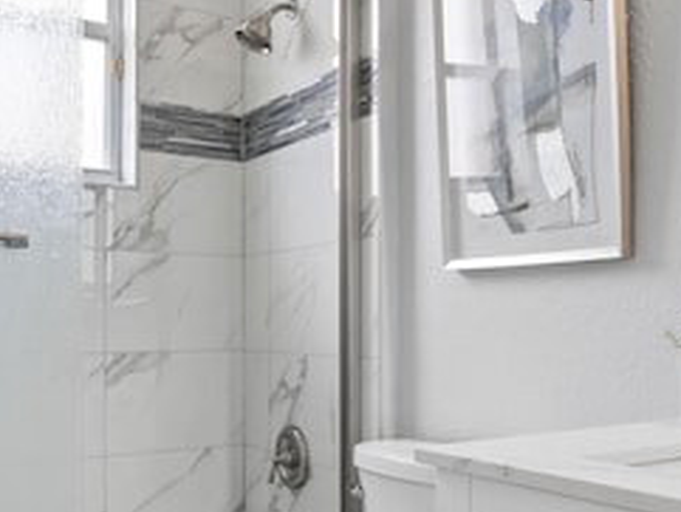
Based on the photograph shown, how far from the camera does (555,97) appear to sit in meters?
1.64

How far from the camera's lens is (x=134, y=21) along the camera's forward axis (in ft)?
8.77

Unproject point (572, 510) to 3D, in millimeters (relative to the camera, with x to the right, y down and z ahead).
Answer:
(242, 265, 879)

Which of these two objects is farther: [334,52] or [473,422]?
[334,52]

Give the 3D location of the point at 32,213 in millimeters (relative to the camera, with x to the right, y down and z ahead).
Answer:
(-608, -77, 1819)

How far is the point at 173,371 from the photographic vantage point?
265 cm

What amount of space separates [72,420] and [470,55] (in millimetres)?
1124

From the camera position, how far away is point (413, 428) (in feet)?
6.69

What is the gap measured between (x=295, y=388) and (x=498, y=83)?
1060 mm

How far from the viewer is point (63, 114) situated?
1870 mm

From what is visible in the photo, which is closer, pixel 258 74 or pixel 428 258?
pixel 428 258

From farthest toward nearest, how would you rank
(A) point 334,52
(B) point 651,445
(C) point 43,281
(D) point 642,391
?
(A) point 334,52 > (C) point 43,281 > (D) point 642,391 > (B) point 651,445

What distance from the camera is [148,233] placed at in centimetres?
263

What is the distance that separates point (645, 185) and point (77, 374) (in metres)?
1.19

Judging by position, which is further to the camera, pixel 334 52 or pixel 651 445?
pixel 334 52

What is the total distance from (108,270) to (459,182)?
115 centimetres

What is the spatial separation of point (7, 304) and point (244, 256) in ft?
3.46

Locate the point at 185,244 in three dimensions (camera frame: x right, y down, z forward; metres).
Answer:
(-0.46, -0.03, 2.70)

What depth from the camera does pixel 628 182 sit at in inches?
59.0

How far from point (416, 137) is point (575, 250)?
63 centimetres

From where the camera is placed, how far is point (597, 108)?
155 cm

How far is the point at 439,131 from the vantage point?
1968 millimetres

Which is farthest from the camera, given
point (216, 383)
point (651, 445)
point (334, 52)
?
point (216, 383)
